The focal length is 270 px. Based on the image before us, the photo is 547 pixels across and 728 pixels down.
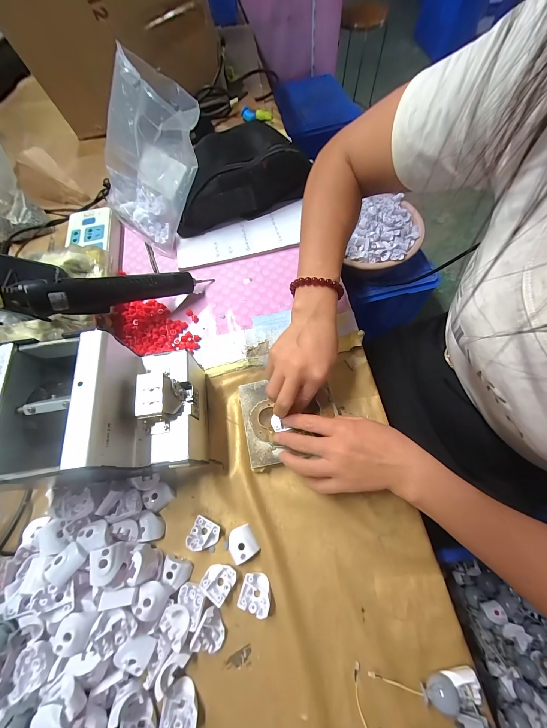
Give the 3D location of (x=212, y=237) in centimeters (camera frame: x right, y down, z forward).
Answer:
(-11.2, -23.6, 49.3)

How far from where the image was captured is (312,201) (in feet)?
0.997

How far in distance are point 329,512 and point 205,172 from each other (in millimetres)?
532

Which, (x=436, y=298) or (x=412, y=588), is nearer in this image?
(x=412, y=588)

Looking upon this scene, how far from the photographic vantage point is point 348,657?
0.863 feet

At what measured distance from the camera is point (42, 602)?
0.252 metres

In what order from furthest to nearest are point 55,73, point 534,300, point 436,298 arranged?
point 436,298 > point 55,73 > point 534,300

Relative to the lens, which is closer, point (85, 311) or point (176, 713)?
point (176, 713)

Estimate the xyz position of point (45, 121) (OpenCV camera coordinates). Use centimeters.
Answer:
(-73.7, -78.5, 85.9)

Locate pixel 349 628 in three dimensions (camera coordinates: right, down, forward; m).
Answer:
(0.077, 0.270, 0.271)

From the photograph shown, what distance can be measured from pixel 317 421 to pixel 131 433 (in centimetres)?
19.7

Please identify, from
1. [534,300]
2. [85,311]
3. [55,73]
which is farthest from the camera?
[55,73]

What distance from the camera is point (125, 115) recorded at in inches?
16.94

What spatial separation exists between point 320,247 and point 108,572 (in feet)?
1.313

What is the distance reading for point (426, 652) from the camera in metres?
0.265

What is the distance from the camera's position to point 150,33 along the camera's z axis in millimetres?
607

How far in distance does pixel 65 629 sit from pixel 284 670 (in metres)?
0.213

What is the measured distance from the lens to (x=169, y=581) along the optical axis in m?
0.283

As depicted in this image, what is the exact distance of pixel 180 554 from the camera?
11.94 inches

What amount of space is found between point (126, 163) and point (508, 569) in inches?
29.75

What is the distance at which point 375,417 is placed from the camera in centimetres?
34.7

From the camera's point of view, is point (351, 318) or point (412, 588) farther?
point (351, 318)

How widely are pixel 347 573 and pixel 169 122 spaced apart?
0.621 metres
